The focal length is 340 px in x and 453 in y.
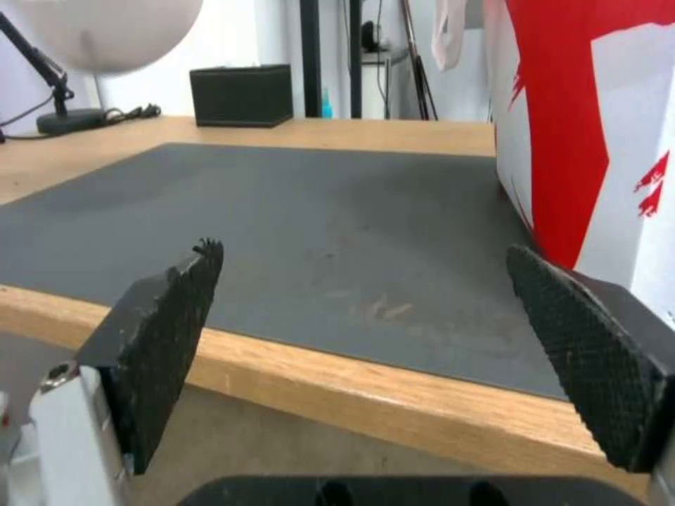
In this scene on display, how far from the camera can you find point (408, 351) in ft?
0.742

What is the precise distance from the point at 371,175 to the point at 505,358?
29.8cm

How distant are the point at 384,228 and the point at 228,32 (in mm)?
723

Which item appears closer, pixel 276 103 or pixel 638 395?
pixel 638 395

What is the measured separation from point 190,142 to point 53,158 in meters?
0.248

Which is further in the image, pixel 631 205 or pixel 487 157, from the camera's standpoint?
pixel 487 157

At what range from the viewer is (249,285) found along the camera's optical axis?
28.6 centimetres

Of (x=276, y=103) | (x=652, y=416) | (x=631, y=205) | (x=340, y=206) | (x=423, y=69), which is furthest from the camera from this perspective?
(x=423, y=69)

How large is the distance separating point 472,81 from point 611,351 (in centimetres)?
301.4

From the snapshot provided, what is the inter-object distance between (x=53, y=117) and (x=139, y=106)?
216 mm

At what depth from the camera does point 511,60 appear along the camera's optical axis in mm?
252

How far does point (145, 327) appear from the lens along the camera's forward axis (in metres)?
0.079

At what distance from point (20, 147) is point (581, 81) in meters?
0.969

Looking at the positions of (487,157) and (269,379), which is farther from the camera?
(487,157)

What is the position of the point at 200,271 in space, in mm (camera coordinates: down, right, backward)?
(5, -43, -106)

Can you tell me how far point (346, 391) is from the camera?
0.212m

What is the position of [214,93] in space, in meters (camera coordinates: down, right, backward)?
(-0.267, -0.286, -0.780)

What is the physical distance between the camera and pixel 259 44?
34.24 inches

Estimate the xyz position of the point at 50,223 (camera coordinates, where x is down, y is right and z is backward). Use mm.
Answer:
(-22, -344, -404)

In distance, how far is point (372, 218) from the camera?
1.217ft

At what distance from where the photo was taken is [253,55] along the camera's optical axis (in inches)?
34.10

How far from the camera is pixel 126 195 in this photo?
1.511 ft

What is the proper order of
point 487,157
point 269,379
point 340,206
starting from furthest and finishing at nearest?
point 487,157, point 340,206, point 269,379
